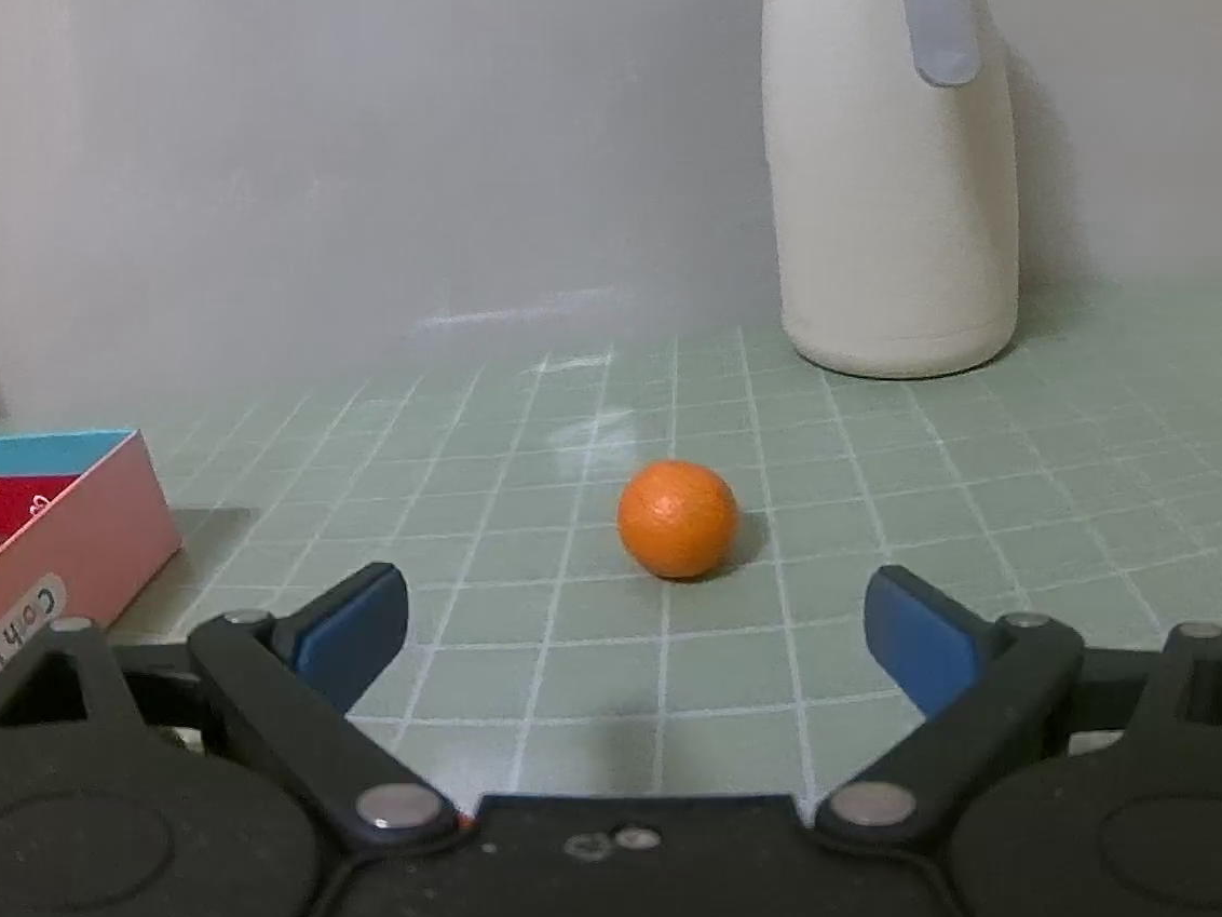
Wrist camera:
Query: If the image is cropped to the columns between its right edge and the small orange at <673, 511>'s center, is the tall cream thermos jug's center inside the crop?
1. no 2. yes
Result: 2
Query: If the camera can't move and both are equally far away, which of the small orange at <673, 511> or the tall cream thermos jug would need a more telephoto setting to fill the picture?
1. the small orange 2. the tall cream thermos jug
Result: 1
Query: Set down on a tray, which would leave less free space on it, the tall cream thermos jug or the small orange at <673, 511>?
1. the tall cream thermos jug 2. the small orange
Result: 1
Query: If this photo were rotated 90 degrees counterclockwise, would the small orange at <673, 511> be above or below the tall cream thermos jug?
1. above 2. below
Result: 2
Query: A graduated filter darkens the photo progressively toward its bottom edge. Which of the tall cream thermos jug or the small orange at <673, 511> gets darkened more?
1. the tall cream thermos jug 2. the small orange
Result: 2
